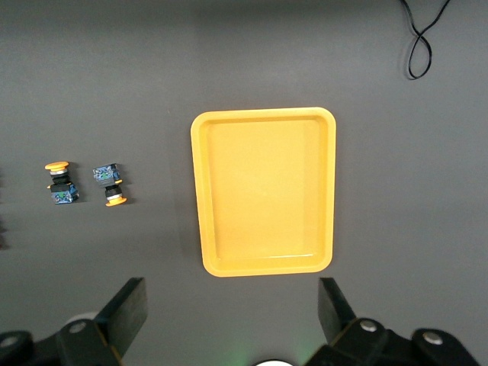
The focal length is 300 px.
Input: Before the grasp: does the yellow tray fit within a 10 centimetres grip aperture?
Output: no
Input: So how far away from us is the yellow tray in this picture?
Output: approximately 58.2 centimetres
